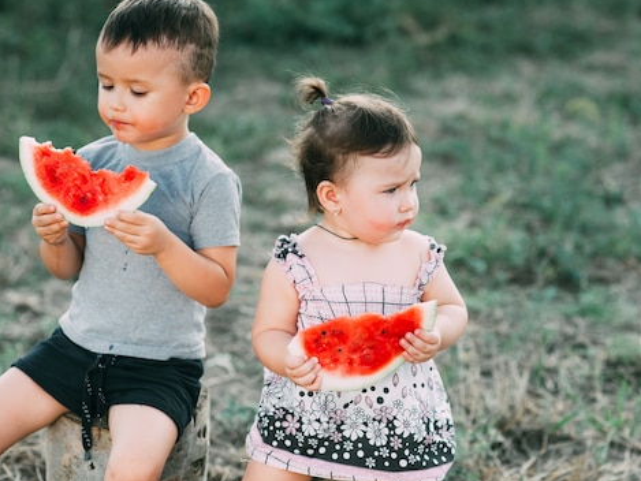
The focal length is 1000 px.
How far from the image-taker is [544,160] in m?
6.67

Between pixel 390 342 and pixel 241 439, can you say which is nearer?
pixel 390 342

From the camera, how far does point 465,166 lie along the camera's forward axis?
6.82 meters

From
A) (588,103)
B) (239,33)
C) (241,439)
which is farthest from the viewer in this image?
(239,33)

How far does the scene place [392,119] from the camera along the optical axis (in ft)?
9.43

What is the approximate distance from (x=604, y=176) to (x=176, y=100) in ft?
14.3

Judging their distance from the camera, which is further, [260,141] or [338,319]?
[260,141]

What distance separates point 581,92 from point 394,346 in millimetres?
6084

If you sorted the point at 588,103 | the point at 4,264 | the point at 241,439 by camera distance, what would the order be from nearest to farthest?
the point at 241,439 < the point at 4,264 < the point at 588,103

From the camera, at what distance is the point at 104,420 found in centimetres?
293

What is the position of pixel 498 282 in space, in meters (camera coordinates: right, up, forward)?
(0.93, -0.22, 5.24)

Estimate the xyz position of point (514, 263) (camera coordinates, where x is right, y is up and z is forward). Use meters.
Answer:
(1.03, -0.12, 5.31)

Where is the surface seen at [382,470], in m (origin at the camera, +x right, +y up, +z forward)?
(0.17, -0.65, 2.82)

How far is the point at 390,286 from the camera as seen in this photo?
2968 mm

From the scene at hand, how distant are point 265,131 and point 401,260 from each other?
4403 millimetres

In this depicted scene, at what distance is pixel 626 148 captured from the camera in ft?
23.5

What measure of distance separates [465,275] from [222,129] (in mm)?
2609

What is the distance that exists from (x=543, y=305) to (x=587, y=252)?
0.74 m

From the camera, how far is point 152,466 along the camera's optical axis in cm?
272

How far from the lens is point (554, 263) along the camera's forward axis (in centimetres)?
543

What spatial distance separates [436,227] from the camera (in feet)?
18.9

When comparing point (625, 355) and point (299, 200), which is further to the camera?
point (299, 200)

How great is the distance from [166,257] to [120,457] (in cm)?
56
